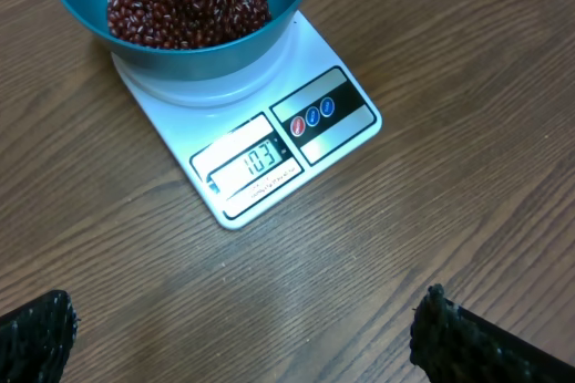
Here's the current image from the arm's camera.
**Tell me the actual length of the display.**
~2 in

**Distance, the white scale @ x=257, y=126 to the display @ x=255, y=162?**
~1 in

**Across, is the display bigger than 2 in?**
no

